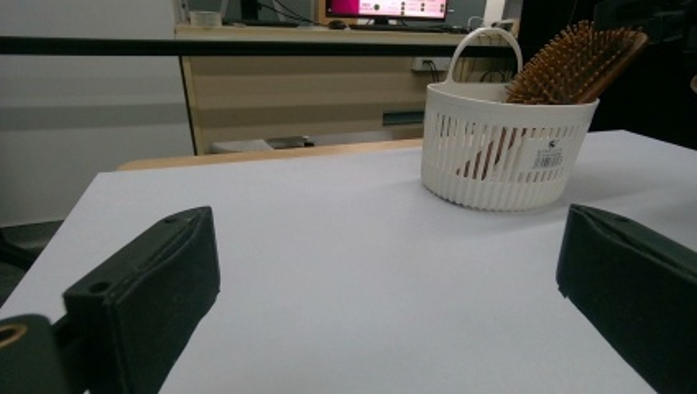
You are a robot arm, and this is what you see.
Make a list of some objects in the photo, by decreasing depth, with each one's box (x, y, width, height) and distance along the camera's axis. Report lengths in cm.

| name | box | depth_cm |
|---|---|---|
| power outlet | [411, 57, 39, 14] | 153.5 |
| white plastic basket | [421, 28, 177, 182] | 31.0 |

